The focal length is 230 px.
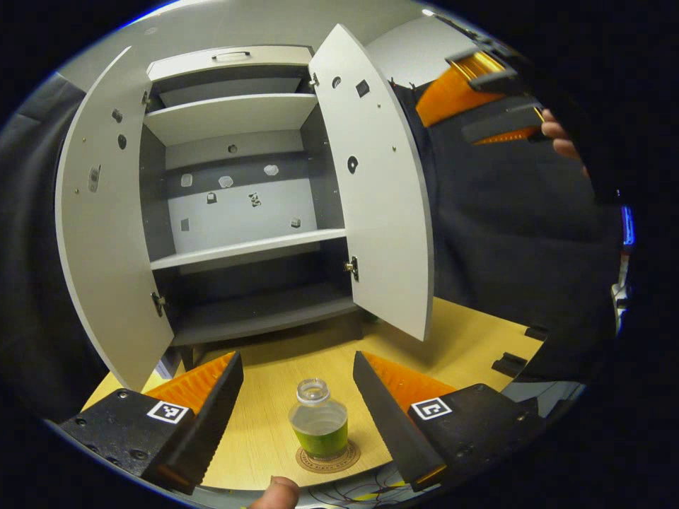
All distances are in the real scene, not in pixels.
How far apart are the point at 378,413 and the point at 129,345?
344 mm

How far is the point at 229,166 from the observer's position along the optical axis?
0.630 meters

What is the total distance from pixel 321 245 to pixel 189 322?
0.466 m

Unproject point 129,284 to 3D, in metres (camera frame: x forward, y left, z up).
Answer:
(0.246, 0.335, -0.056)

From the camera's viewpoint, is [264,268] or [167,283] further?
[264,268]

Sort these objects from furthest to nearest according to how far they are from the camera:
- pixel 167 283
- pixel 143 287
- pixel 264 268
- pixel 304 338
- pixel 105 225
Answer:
pixel 264 268 → pixel 304 338 → pixel 167 283 → pixel 143 287 → pixel 105 225

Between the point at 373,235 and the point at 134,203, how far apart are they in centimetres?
47.4

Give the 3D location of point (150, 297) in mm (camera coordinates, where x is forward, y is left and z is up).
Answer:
(313, 356, -95)

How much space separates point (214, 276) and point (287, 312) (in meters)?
0.296

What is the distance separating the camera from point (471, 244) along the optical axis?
112.1 cm

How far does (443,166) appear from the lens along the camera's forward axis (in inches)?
39.95

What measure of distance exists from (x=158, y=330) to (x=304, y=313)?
326 mm

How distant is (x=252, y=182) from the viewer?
67.2 cm

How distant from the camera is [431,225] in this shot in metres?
0.293

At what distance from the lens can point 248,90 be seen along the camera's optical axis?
1.781ft

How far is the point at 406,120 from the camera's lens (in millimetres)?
259

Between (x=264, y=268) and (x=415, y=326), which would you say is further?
(x=264, y=268)

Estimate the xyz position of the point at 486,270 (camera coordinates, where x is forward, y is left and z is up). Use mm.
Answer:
(1180, -917, -103)

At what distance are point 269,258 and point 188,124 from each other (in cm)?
55.0

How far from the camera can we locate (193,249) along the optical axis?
0.610 meters

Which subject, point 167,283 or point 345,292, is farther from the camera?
point 345,292

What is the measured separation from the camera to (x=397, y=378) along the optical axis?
10.4 centimetres

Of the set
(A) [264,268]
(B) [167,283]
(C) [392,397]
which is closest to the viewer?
(C) [392,397]
